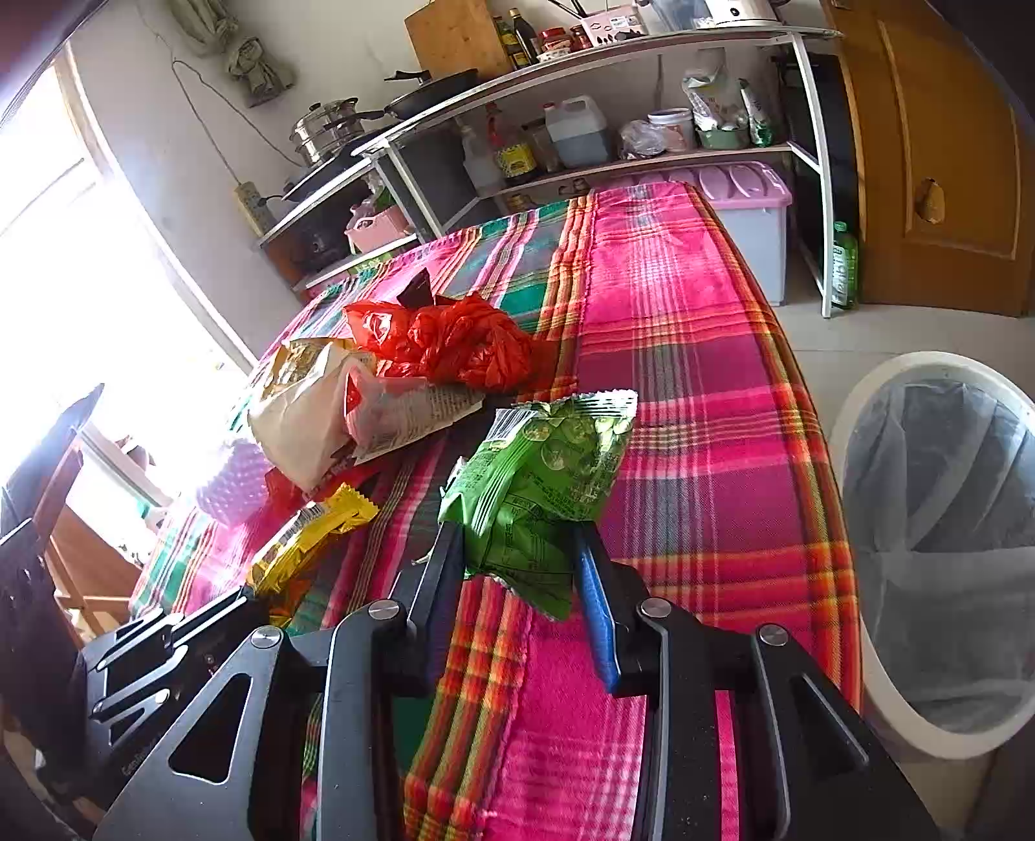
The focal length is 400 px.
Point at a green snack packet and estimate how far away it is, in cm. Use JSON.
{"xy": [550, 480], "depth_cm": 11.9}
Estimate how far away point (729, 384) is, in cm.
16.0
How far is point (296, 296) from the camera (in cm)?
132.8
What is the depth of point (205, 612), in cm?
13.1
